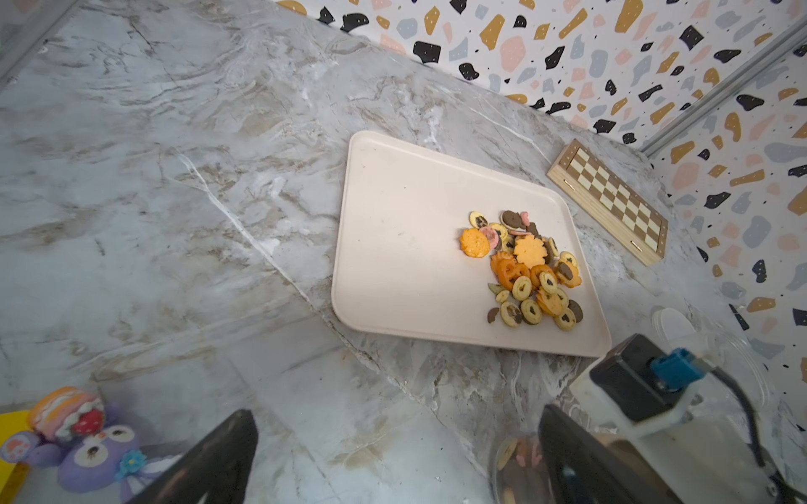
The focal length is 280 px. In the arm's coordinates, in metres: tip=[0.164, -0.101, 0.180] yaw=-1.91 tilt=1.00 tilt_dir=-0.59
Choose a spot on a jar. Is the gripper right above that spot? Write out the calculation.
Jar: at (520, 463)
Where the gripper would land: (325, 422)
Gap right in the image ≈ 0.165 m
Gap up in the image ≈ -0.031 m
Image right, in the arm's axes = (cos(yaw), sin(yaw)) = (cos(-1.91), sin(-1.91)) = (-0.333, -0.943)
Image up, in the arm's axes = (-sin(yaw), cos(yaw)) = (0.943, -0.333)
Move = gap right × image right + gap up × image up = 0.165 × (-0.333, -0.943) + (-0.031) × (0.943, -0.333) = (-0.084, -0.145) m
Target = tip + move = (0.164, -0.101) + (-0.084, -0.145) = (0.080, -0.246) m
Distance to move = √((-0.084)² + (-0.145)²) = 0.168 m
Lined up (within 0.02 m)? 0.168 ≥ 0.02, so no
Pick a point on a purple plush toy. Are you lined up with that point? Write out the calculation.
Purple plush toy: at (95, 454)
Where the gripper would land: (325, 422)
Gap right in the image ≈ -0.138 m
Gap up in the image ≈ -0.015 m
Image right, in the arm's axes = (cos(yaw), sin(yaw)) = (cos(-1.91), sin(-1.91)) = (-0.333, -0.943)
Image up, in the arm's axes = (-sin(yaw), cos(yaw)) = (0.943, -0.333)
Move = gap right × image right + gap up × image up = -0.138 × (-0.333, -0.943) + (-0.015) × (0.943, -0.333) = (0.032, 0.135) m
Target = tip + move = (0.164, -0.101) + (0.032, 0.135) = (0.196, 0.034) m
Distance to move = √(0.032² + 0.135²) = 0.139 m
Lined up (within 0.02 m)? 0.139 ≥ 0.02, so no
